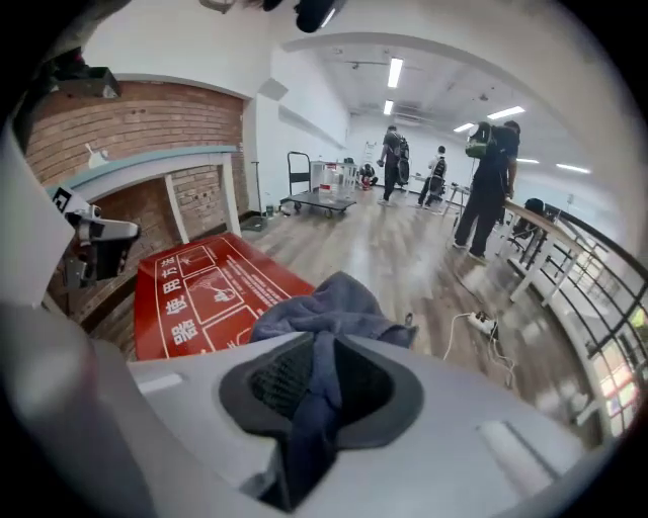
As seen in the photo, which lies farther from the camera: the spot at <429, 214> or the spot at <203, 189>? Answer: spot at <429, 214>
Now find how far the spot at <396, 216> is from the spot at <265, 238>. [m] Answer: 2.1
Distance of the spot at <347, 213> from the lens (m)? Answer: 2.2
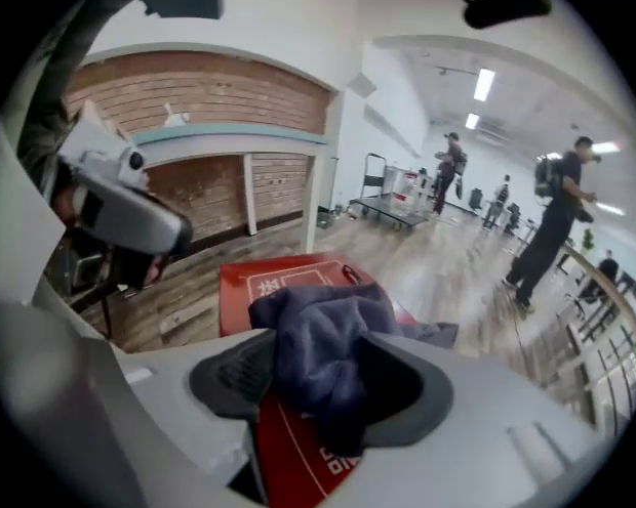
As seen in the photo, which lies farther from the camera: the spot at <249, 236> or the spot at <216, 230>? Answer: spot at <249, 236>
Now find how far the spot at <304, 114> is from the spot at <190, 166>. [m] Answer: 1.1
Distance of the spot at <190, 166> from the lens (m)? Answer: 0.8
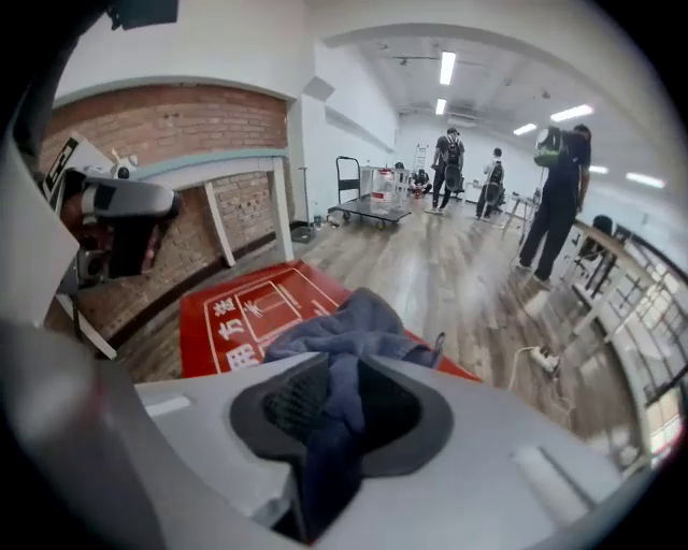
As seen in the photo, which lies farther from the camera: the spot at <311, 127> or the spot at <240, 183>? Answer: spot at <311, 127>
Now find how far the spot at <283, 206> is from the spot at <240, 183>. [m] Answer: 0.9
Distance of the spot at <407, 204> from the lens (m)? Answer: 3.3
